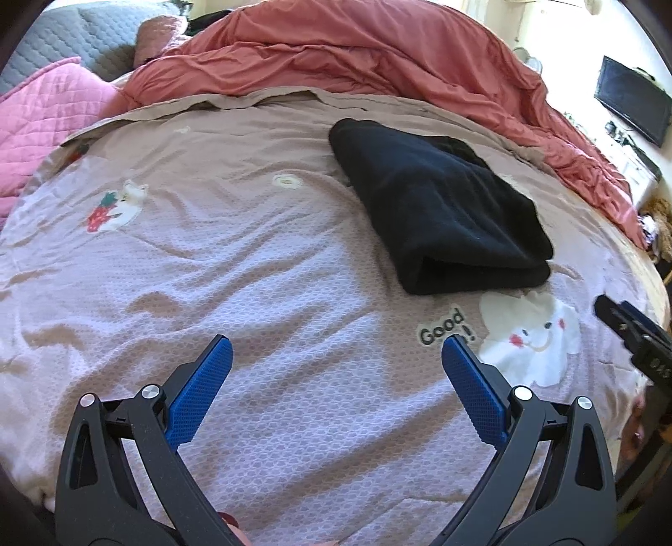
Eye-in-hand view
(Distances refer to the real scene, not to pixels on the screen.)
Prompt: What's the length of the vector from the point at (264, 87) to the point at (227, 148)?
Response: 27.0 cm

Prompt: The point at (128, 344) to the point at (399, 167), how far?
Response: 23.6 cm

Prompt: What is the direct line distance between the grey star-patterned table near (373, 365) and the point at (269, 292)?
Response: no grey star-patterned table visible

Prompt: The point at (153, 357) and the black garment near (440, 206): distance?
Response: 21.8 cm

